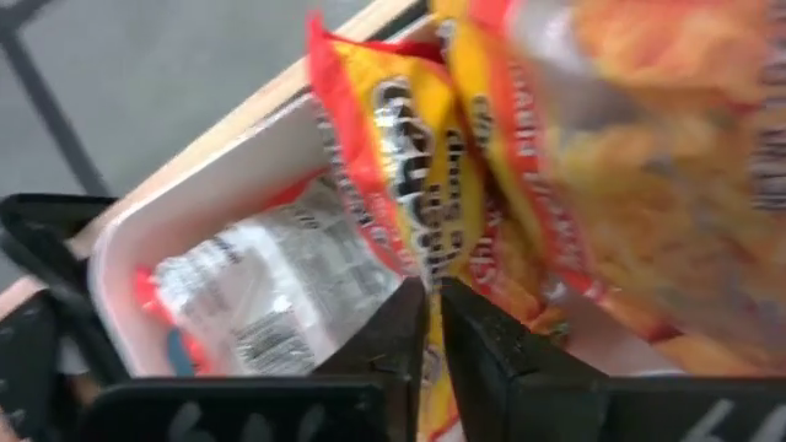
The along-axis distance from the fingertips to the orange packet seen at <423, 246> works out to 7 mm.
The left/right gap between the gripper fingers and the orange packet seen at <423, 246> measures 3 mm to the left.
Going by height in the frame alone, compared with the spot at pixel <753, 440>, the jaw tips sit higher.
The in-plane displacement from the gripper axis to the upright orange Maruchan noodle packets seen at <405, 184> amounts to 8 mm to the left and 29 mm up.
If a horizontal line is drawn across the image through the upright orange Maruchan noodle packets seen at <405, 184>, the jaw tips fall below it.
